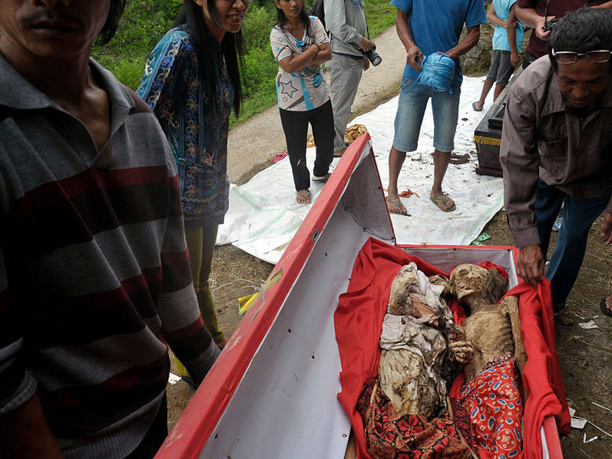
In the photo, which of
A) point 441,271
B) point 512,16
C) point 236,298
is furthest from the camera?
point 512,16

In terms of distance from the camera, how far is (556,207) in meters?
2.84

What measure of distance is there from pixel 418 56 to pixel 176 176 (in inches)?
135

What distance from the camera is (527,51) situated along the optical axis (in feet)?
14.4

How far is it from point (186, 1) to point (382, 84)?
6.95m

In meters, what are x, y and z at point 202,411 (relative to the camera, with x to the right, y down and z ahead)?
(-0.31, 0.54, 1.33)

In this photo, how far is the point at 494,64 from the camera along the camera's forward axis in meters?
6.28

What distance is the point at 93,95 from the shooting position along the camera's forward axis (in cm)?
104

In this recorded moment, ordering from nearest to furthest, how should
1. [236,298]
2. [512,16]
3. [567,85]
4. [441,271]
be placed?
[567,85]
[441,271]
[236,298]
[512,16]

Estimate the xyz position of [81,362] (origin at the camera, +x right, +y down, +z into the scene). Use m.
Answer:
(-0.50, 0.29, 0.98)

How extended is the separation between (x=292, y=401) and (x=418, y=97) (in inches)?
125

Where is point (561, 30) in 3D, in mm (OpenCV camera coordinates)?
(1209, -942, 2076)

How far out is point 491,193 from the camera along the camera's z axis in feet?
15.5

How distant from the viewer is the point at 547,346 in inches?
86.3

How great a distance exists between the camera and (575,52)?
6.59ft

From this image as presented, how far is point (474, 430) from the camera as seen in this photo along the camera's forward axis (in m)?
2.04

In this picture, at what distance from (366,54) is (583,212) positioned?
337 cm

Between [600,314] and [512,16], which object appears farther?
[512,16]

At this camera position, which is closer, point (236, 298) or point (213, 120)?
point (213, 120)

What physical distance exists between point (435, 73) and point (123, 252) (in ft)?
11.6

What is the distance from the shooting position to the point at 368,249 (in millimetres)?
2960

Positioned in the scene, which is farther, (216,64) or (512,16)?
(512,16)

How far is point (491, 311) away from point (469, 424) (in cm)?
70
